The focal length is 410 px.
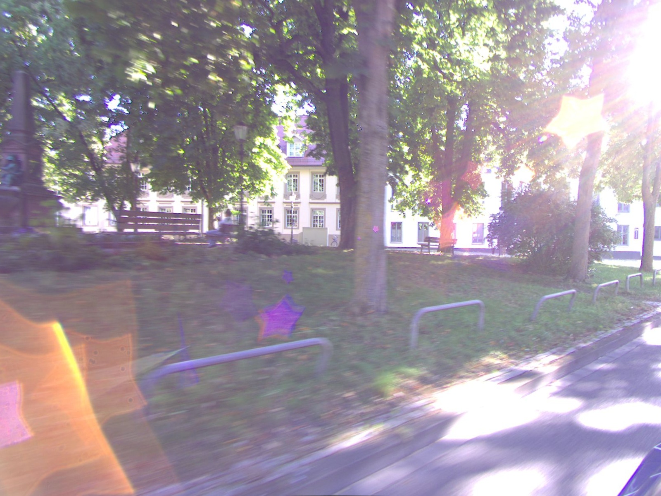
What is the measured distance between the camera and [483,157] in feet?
81.7

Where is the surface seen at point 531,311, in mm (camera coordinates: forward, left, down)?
(7184, -3559, 1084)

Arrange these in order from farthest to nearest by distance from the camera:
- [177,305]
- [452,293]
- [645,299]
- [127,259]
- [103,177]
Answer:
1. [103,177]
2. [645,299]
3. [452,293]
4. [127,259]
5. [177,305]

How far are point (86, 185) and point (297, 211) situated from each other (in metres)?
21.1

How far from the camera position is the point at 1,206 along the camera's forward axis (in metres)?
12.1

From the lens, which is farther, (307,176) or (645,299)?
(307,176)

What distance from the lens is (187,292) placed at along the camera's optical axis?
5.79 metres

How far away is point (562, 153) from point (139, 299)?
21315mm

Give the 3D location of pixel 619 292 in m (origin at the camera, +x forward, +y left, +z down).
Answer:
(9.55, -6.82, 1.00)

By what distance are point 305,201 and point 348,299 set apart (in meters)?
33.8

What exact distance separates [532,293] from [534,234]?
446cm

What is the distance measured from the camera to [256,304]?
5797mm

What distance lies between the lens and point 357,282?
6133 millimetres

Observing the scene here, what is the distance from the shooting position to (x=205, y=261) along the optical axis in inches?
297

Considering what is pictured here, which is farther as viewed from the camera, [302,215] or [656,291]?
[302,215]

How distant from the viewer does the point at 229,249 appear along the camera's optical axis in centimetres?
942

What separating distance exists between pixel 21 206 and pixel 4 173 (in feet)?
3.47

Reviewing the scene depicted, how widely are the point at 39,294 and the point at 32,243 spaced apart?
2.30 metres

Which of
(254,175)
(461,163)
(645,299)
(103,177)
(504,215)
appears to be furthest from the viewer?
(254,175)

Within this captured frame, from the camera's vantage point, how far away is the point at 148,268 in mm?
6628

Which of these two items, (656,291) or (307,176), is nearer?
(656,291)

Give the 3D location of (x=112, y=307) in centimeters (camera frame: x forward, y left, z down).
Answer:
(489, 257, 67)

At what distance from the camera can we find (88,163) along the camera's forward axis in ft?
74.2
